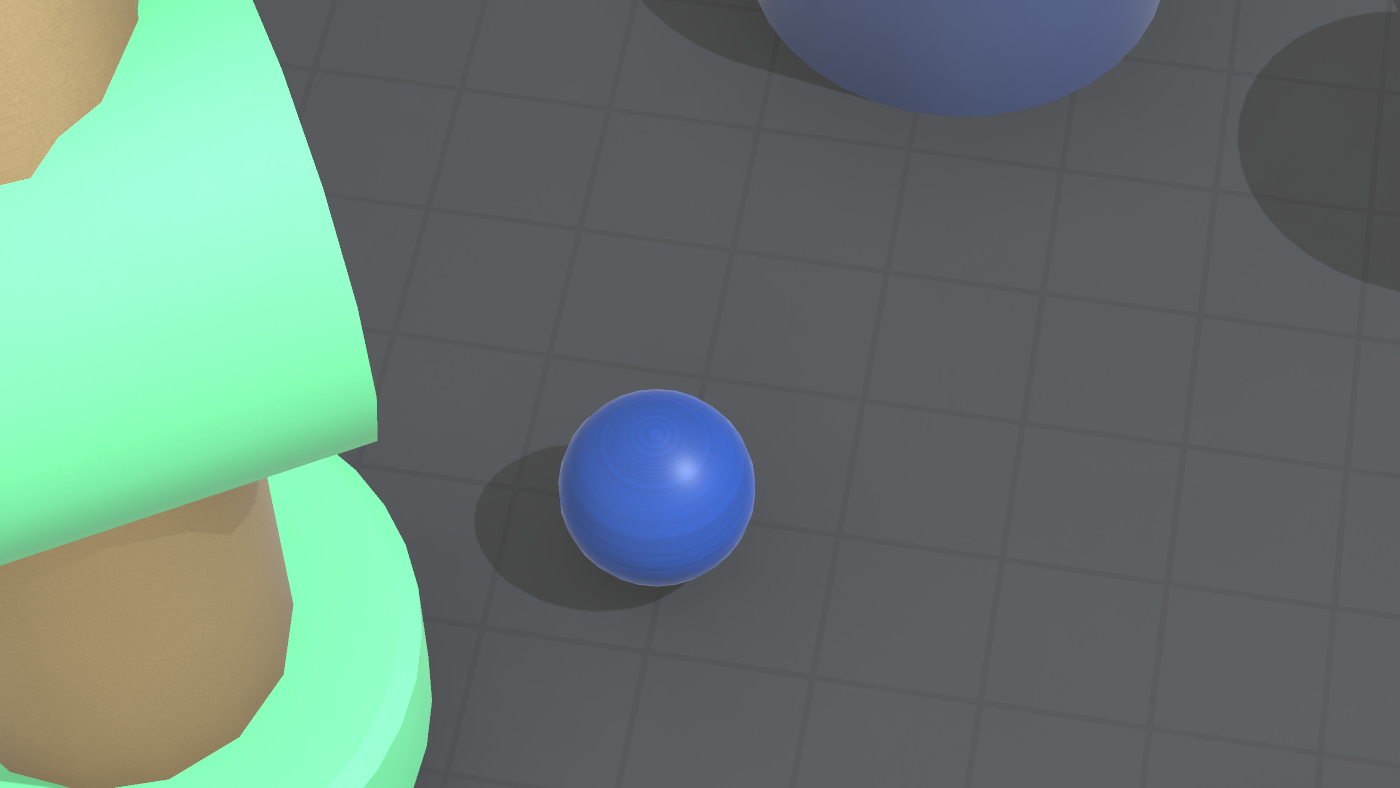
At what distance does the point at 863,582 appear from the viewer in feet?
2.402

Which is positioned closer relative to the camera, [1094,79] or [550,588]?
[550,588]

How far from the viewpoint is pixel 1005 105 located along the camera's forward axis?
79.7 centimetres

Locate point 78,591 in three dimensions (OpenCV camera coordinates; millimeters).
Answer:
(-106, 34, 610)

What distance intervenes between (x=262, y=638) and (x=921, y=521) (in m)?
0.150

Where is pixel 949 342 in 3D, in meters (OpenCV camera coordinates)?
(0.054, -0.011, 0.765)

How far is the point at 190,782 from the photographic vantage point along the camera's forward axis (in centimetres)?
66.9

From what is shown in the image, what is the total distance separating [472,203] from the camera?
0.787 m

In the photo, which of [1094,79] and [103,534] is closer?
[103,534]

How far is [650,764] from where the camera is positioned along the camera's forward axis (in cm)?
70.9

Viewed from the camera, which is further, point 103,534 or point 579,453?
point 579,453

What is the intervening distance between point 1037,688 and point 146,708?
183 mm

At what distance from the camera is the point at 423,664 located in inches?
27.39

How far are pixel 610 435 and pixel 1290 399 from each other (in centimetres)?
15.1

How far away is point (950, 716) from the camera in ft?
2.344

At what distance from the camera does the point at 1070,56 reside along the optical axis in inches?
31.13

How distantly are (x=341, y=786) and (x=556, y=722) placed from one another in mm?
60
